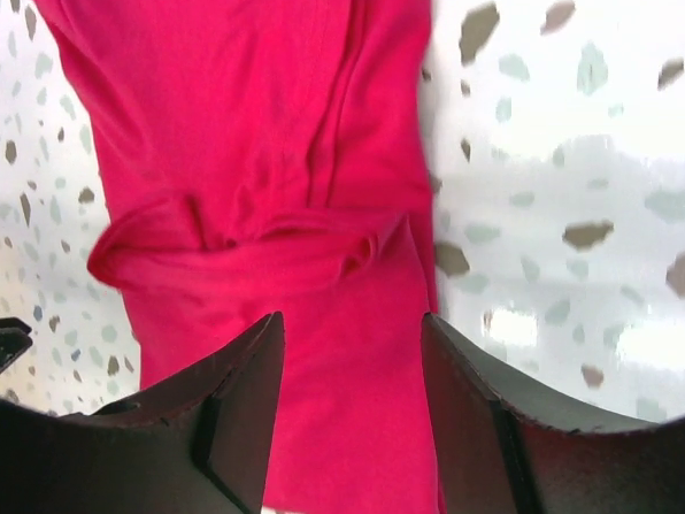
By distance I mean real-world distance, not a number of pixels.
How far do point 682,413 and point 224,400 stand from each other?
203mm

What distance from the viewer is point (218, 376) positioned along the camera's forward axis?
0.090 meters

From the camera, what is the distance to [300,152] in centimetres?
22.8

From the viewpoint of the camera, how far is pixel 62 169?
0.341 metres

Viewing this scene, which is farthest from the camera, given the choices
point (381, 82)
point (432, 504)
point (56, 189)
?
point (56, 189)

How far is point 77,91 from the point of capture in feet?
0.943

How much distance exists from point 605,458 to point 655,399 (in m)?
0.190

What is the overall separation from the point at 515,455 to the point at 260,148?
20.7 centimetres

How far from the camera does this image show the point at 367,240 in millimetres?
194

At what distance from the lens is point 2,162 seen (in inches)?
14.69

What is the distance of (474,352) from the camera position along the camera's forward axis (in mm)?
107

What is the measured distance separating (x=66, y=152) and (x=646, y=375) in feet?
1.269

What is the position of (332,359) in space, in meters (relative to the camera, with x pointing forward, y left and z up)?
(0.245, 0.005, -0.056)

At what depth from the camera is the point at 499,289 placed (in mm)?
213

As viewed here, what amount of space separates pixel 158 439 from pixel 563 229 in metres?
0.188

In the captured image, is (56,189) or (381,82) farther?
(56,189)

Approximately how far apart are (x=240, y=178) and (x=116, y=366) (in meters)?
0.207

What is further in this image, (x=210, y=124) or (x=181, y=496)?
(x=210, y=124)

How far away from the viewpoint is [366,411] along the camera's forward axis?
0.245 meters

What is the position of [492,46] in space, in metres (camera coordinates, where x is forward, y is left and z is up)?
(0.196, -0.065, 0.091)

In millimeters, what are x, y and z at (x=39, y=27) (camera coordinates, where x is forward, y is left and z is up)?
(322, 211, 160)

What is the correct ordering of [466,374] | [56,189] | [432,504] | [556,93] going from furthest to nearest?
[56,189], [432,504], [556,93], [466,374]

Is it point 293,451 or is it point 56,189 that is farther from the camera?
point 56,189
